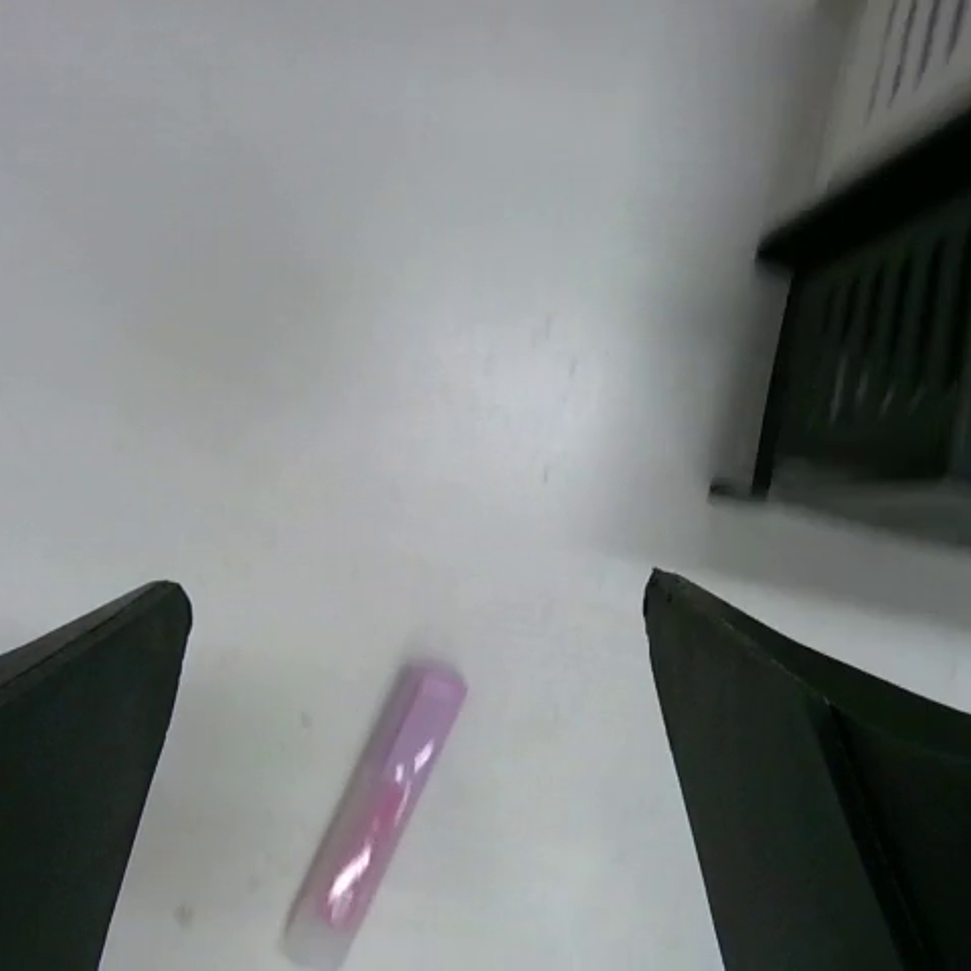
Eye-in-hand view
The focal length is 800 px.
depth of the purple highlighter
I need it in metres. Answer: 0.300 metres
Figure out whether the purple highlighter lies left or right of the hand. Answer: Left
